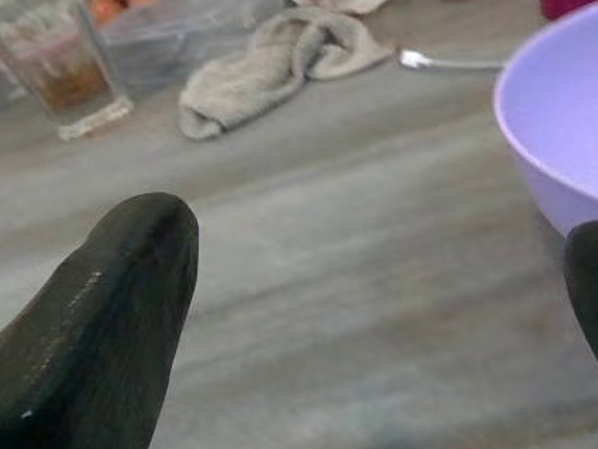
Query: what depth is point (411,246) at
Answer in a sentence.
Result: From where the picture was taken, point (411,246) is about 23 centimeters away.
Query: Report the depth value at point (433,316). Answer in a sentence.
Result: The picture puts point (433,316) at a depth of 20 centimeters.
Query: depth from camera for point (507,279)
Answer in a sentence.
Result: The camera sees point (507,279) at a depth of 20 centimeters.
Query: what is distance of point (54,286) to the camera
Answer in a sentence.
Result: The distance between the lens and point (54,286) is 7 centimeters.
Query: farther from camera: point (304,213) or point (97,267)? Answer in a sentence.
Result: Measured from the camera, the farther of point (304,213) and point (97,267) is point (304,213).
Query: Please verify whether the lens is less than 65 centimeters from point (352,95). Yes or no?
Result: Yes.
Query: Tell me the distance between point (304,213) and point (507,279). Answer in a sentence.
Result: The straight-line distance between point (304,213) and point (507,279) is 10 centimeters.
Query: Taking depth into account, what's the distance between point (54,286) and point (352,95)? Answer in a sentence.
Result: Measured point to point, point (54,286) and point (352,95) are 30 centimeters apart.
